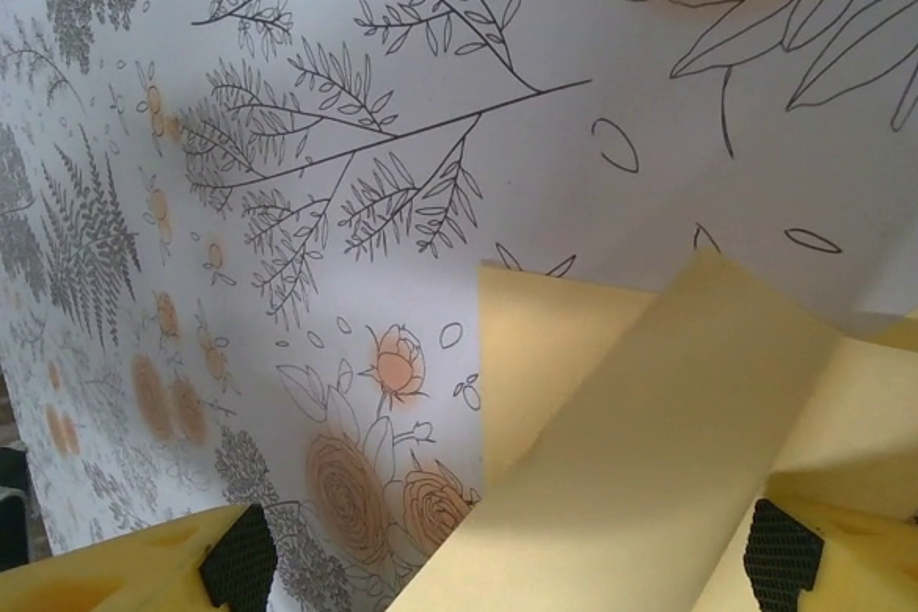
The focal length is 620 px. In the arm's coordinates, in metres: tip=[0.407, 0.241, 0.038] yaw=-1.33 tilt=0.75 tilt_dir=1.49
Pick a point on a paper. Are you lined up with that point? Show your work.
Paper: at (650, 496)
Spot straight below the gripper: (590, 477)
Gap right in the image ≈ 0.011 m
Gap up in the image ≈ -0.001 m
Image right, in the arm's axes = (cos(yaw), sin(yaw)) = (cos(-1.33), sin(-1.33)) = (0.238, -0.971)
Image up, in the arm's axes = (-sin(yaw), cos(yaw)) = (0.971, 0.238)
Move = gap right * image right + gap up * image up = 0.011 * (0.238, -0.971) + (-0.001) * (0.971, 0.238) = (0.002, -0.011) m
New position = tip + move = (0.407, 0.241) + (0.002, -0.011) = (0.409, 0.230) m
Distance to move = sqrt(0.002^2 + (-0.011)^2) = 0.011 m
Lined up (within 0.02 m)? 0.011 < 0.02, so yes
